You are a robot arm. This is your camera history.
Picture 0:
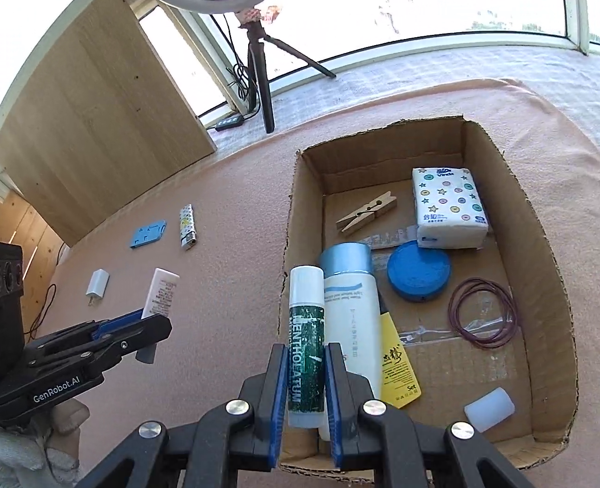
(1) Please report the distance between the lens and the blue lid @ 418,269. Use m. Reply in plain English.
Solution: 0.200 metres, roughly.
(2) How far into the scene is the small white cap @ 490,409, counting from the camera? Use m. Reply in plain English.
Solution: The small white cap @ 490,409 sits about 0.124 metres away.
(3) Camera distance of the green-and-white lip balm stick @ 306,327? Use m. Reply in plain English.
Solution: It's about 0.112 metres away.
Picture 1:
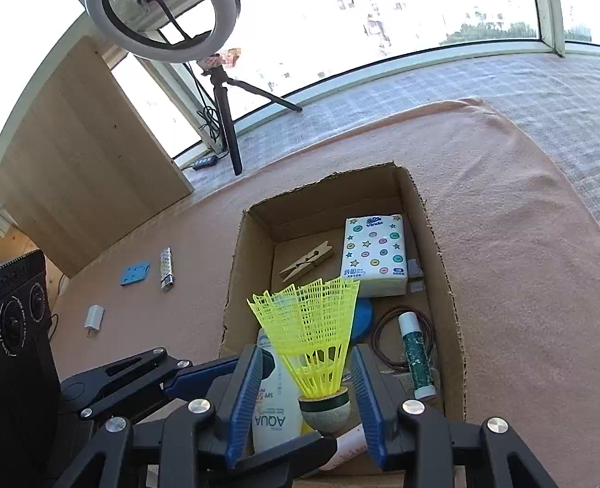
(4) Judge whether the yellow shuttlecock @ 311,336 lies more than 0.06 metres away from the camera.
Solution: yes
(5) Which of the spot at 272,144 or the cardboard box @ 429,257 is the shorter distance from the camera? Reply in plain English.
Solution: The cardboard box @ 429,257 is closer to the camera.
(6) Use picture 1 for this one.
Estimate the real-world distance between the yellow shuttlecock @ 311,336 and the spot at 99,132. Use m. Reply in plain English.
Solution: I'd say 0.564 metres.
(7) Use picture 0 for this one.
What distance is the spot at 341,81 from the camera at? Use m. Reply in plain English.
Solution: Estimated at 0.472 metres.
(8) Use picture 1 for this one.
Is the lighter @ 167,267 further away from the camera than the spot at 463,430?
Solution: yes
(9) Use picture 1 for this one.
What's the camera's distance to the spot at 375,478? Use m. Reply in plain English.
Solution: It's about 0.149 metres away.
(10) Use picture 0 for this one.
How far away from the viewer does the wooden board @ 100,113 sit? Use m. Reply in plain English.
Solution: 0.411 metres.
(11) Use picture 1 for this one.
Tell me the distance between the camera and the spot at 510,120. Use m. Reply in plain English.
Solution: Roughly 0.293 metres from the viewpoint.
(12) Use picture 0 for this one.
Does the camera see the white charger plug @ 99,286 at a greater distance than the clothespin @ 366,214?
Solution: yes
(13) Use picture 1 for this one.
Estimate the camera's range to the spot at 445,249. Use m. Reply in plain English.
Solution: Looks like 0.245 metres.
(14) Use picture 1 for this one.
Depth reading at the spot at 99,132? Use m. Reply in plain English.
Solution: Close to 0.426 metres.
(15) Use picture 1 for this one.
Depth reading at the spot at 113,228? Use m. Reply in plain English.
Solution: Estimated at 0.572 metres.
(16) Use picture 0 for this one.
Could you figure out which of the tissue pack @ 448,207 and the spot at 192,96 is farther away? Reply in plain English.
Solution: The spot at 192,96 lies farther out.
